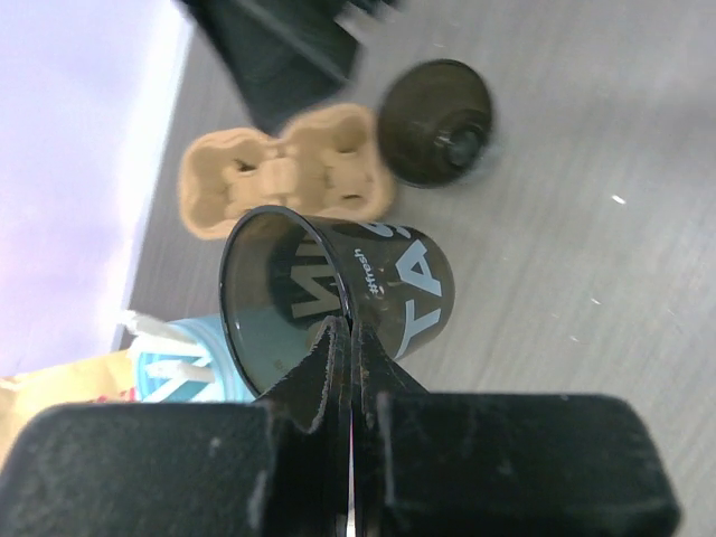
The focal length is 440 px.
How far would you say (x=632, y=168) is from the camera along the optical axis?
12.93 inches

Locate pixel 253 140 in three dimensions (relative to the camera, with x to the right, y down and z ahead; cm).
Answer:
(-10.1, -12.5, 41.8)

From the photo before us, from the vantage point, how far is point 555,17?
346mm

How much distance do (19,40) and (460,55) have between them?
0.427 m

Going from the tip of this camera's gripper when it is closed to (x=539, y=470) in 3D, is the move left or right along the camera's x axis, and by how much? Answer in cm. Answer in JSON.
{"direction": "right", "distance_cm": 1.6}

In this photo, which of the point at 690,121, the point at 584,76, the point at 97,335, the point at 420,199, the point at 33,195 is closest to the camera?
the point at 690,121

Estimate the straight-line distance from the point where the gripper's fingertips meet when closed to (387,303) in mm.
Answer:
24

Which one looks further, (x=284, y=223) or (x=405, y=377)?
(x=284, y=223)

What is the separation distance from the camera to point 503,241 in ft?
1.234

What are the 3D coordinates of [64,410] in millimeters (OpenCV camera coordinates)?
(-23, 11, 34)

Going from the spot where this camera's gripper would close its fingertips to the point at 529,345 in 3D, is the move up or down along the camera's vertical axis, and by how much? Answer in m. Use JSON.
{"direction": "down", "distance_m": 0.045}

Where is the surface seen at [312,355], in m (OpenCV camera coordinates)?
(-0.011, 0.020, 0.106)

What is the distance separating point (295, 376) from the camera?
92 millimetres

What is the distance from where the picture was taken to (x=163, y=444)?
0.032m

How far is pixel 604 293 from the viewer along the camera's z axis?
13.48 inches

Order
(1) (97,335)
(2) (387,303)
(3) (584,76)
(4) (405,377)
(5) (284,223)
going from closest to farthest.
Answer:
(4) (405,377) < (2) (387,303) < (5) (284,223) < (3) (584,76) < (1) (97,335)

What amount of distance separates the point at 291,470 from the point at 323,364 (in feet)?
0.192

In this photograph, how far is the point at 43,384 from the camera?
35.7 cm

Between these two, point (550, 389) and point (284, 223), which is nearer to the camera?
point (284, 223)

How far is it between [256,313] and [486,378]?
25.5 cm

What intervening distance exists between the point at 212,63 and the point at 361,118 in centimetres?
26.3

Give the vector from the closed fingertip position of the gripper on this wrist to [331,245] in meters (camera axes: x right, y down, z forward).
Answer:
(-0.006, -0.027, 0.006)

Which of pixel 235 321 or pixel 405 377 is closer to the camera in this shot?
pixel 405 377

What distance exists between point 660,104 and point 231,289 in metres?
0.330

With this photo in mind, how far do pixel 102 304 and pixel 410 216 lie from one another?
48.6cm

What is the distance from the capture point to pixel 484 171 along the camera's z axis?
380 millimetres

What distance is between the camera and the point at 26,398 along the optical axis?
341mm
